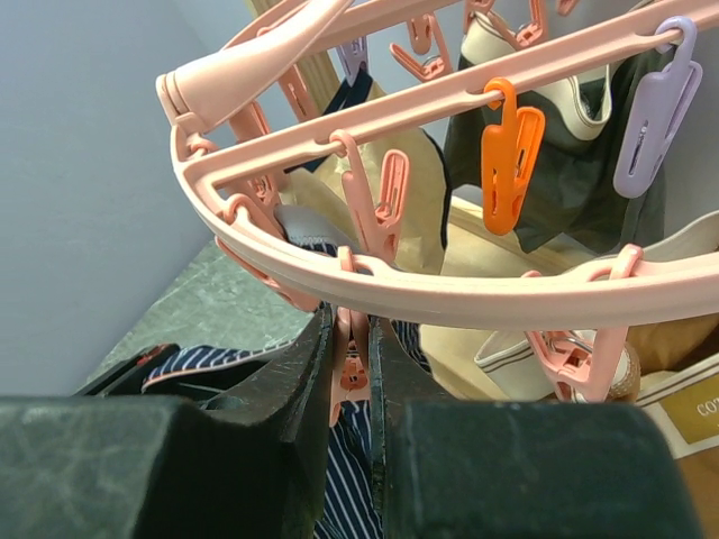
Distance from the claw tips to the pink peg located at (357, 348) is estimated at 1 cm.
